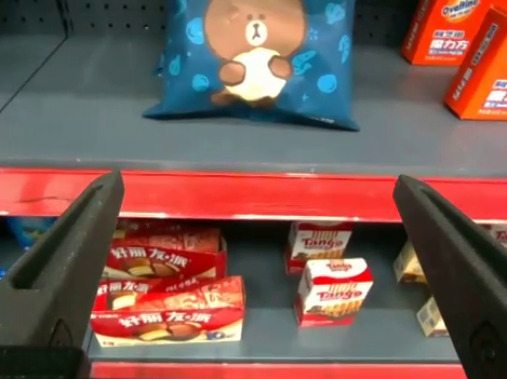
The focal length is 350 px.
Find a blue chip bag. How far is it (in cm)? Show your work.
Pixel: (255, 59)
Opposite edges: (161, 64), (350, 64)
Size in the image = 350 - 161 = 189 px
Physical size ≈ 17.7 cm
Distance from the camera = focal length · physical size / size in the image = 350 · 17.7 / 189 = 32.8 cm
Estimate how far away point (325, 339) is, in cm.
63.1
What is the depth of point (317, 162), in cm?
30.4
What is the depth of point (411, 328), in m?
0.660
